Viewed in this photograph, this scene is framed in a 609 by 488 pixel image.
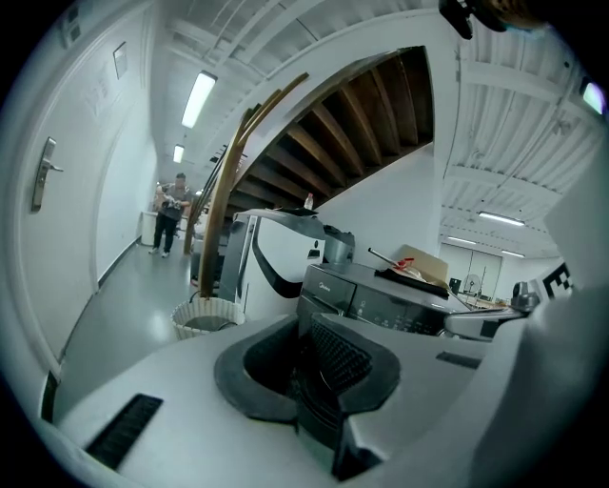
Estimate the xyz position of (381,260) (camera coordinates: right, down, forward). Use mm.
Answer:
(922, 210, 1630)

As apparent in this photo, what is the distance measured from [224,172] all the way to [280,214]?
3.470 ft

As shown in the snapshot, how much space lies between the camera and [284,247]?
0.804 meters

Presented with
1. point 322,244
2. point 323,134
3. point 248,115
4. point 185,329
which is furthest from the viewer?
point 248,115

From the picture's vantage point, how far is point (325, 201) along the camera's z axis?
2.108 m

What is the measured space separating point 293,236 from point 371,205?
54.45 inches

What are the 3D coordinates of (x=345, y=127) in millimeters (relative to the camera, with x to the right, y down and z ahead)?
(395, -1139, 1154)

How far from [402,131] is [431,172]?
0.599 meters

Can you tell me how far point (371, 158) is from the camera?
1538 mm

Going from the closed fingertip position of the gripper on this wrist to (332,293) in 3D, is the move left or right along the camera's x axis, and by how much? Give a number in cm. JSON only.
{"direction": "right", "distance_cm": 7.8}

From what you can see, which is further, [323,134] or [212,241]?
[212,241]

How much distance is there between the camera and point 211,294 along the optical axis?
143.8 cm

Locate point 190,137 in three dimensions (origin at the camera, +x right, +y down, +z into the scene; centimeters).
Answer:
(-239.8, -221.5, 211.3)

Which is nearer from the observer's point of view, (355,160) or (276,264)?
(276,264)

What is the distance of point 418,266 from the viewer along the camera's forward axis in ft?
4.357

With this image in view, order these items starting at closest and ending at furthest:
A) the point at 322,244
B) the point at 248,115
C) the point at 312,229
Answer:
the point at 312,229, the point at 322,244, the point at 248,115

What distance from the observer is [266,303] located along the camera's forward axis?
2.571 feet

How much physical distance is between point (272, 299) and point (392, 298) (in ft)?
2.102

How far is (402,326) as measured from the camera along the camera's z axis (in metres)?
0.299

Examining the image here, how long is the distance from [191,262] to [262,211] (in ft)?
4.875

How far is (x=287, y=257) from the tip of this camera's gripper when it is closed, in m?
0.707

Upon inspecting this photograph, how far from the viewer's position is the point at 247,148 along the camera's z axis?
1443 millimetres

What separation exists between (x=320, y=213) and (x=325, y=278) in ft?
5.918

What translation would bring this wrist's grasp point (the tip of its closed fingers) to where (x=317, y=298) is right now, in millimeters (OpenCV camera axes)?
(33, 138, 368)

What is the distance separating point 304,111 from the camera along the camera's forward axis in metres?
0.859

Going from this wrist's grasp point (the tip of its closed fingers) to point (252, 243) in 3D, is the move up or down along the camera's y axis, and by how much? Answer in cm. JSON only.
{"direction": "up", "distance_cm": 5.3}

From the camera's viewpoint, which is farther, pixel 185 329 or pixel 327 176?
pixel 327 176
